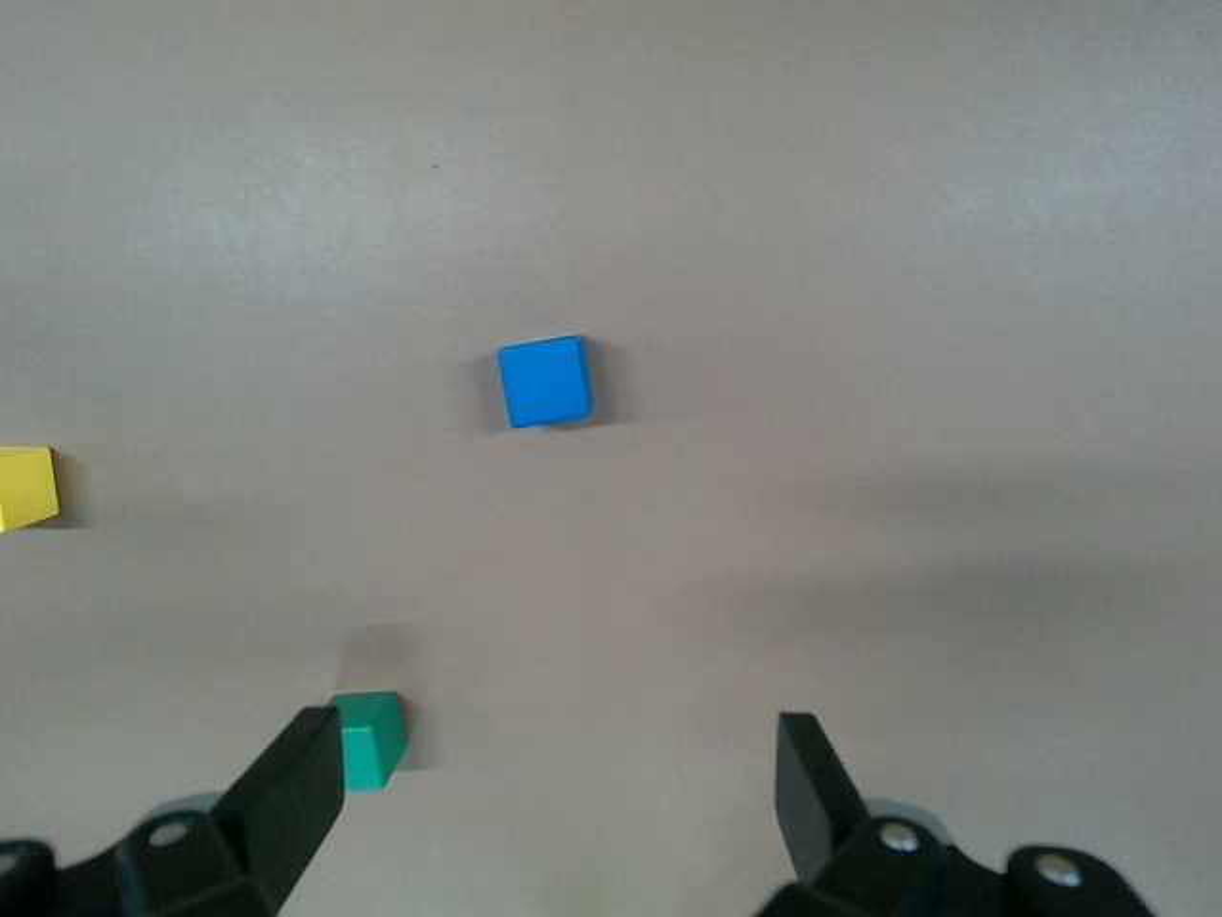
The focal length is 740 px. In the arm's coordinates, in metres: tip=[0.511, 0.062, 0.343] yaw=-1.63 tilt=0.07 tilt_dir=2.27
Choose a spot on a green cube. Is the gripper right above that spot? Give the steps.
Green cube: pixel (371, 717)
Where the gripper would land: (621, 464)
Error right in the image ~ -0.177 m
Error up in the image ~ -0.177 m
Image right, in the arm's axes = (cos(yaw), sin(yaw)) = (cos(-1.63), sin(-1.63)) = (-0.059, -0.998)
Image up, in the arm's axes = (-sin(yaw), cos(yaw)) = (0.998, -0.059)
Move = error right * image right + error up * image up = -0.177 * (-0.059, -0.998) + (-0.177) * (0.998, -0.059) = (-0.166, 0.187) m
Goal = tip + move = (0.511, 0.062) + (-0.166, 0.187) = (0.345, 0.249) m
Distance to move = sqrt((-0.166)**2 + 0.187**2) = 0.250 m
Lined up (within 0.02 m)? 0.250 >= 0.02, so no
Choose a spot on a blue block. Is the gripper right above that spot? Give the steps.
Blue block: pixel (545, 373)
Where the gripper would land: (621, 464)
Error right in the image ~ -0.044 m
Error up in the image ~ 0.065 m
Image right, in the arm's axes = (cos(yaw), sin(yaw)) = (cos(-1.63), sin(-1.63)) = (-0.059, -0.998)
Image up, in the arm's axes = (-sin(yaw), cos(yaw)) = (0.998, -0.059)
Move = error right * image right + error up * image up = -0.044 * (-0.059, -0.998) + 0.065 * (0.998, -0.059) = (0.067, 0.040) m
Goal = tip + move = (0.511, 0.062) + (0.067, 0.040) = (0.578, 0.102) m
Distance to move = sqrt(0.067**2 + 0.040**2) = 0.078 m
Lined up (within 0.02 m)? 0.078 >= 0.02, so no
